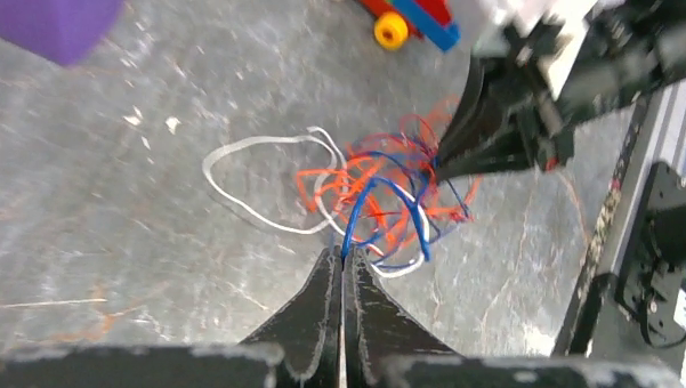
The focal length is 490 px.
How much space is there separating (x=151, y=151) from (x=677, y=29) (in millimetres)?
320

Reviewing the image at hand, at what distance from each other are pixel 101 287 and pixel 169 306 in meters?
0.040

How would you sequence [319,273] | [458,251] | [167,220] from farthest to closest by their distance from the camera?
[458,251]
[167,220]
[319,273]

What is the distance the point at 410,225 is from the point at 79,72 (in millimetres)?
257

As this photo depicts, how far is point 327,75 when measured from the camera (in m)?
0.402

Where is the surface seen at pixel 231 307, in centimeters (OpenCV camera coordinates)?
(-7.2, 7.3, 31.5)

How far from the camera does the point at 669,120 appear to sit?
1.978ft

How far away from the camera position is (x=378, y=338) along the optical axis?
0.081m

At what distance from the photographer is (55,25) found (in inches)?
11.27

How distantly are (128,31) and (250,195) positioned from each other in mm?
142

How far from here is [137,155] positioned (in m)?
0.319

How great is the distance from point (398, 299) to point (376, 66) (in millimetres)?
199

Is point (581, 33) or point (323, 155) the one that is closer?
point (581, 33)

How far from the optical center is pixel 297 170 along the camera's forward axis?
14.36 inches

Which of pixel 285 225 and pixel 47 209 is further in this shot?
pixel 285 225

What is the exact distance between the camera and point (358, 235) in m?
0.368

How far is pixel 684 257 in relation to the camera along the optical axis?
0.473 meters

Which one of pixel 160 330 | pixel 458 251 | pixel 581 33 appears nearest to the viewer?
pixel 581 33

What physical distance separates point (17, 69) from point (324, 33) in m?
0.223

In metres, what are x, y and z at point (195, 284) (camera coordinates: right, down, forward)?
(-0.093, 0.057, 0.310)

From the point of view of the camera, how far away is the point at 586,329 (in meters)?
0.441

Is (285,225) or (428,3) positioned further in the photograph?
(428,3)

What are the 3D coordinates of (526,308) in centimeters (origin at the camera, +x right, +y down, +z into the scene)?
(15.8, 9.9, 41.8)
